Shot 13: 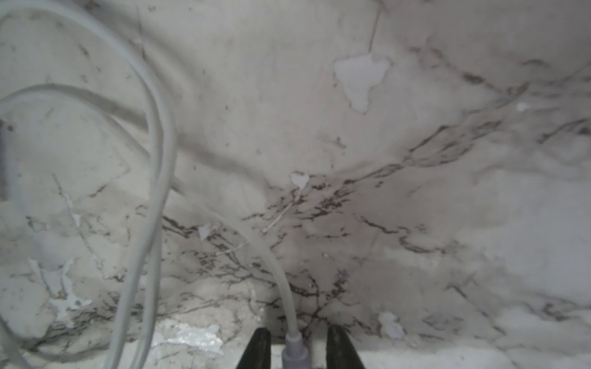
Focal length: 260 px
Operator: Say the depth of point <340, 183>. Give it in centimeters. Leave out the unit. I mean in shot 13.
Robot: 8
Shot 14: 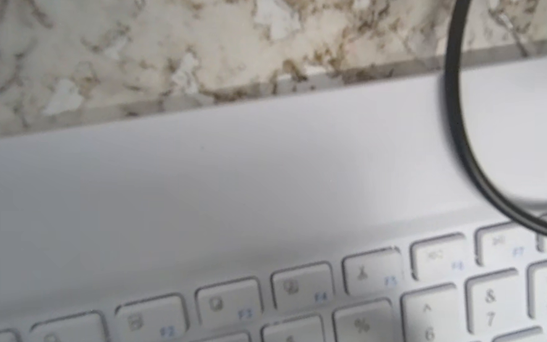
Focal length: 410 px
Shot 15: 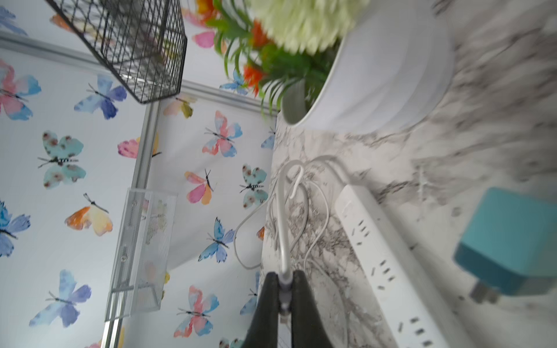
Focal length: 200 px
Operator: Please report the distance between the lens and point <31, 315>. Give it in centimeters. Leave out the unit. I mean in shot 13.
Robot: 10
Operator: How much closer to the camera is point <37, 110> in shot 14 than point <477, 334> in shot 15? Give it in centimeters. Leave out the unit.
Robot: 4
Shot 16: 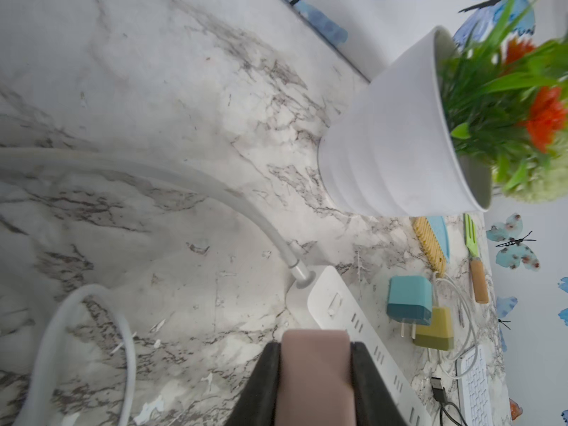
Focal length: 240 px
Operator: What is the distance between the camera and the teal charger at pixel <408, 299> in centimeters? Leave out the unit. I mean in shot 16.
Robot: 24
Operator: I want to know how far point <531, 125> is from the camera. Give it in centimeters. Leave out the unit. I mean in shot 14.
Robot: 9
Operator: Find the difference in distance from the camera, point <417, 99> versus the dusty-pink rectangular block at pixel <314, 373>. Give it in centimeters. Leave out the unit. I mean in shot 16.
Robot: 6
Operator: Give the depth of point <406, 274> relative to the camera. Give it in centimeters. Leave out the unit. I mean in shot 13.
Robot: 9
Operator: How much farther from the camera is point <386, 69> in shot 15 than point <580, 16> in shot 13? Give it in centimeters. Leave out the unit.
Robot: 5
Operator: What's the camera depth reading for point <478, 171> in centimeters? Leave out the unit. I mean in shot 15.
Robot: 14
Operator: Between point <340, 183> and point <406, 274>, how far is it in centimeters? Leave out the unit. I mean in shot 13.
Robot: 4
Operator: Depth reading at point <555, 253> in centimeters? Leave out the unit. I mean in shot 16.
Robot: 55
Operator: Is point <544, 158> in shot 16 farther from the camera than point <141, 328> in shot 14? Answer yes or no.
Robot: yes
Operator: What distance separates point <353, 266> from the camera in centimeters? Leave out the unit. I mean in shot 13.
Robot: 9
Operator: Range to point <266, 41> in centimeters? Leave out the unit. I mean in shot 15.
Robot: 14
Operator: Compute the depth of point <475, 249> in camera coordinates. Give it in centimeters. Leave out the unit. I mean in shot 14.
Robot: 9
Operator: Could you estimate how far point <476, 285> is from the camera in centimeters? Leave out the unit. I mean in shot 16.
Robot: 45
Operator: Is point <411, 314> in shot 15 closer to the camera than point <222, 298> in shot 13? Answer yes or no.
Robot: no
